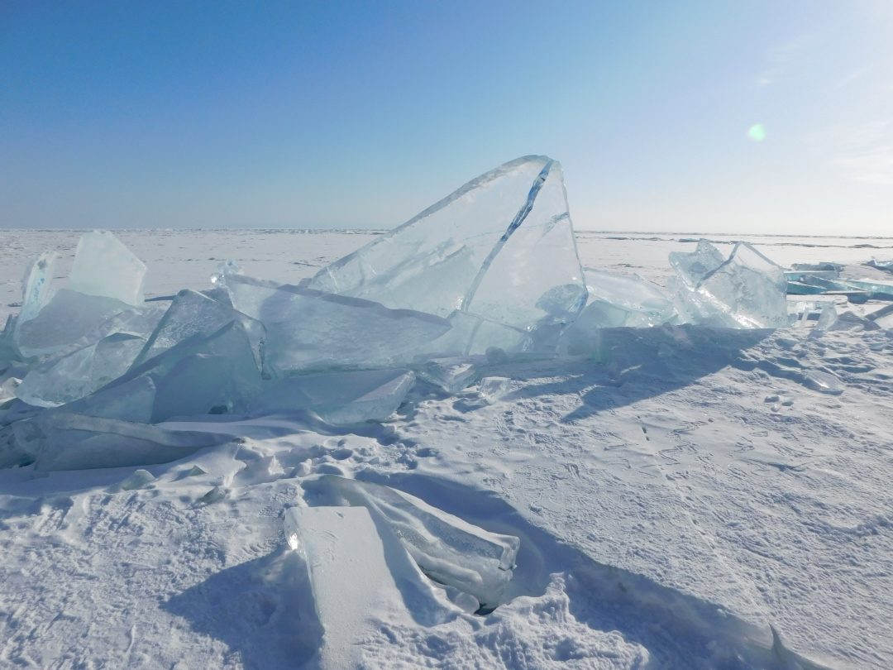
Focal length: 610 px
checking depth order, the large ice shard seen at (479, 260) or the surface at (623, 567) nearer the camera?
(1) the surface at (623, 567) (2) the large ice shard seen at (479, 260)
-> (1) the surface at (623, 567)
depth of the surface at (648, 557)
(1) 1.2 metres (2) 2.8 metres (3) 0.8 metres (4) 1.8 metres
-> (4) 1.8 metres
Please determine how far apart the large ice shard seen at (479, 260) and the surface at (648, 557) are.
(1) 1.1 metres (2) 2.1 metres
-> (2) 2.1 metres
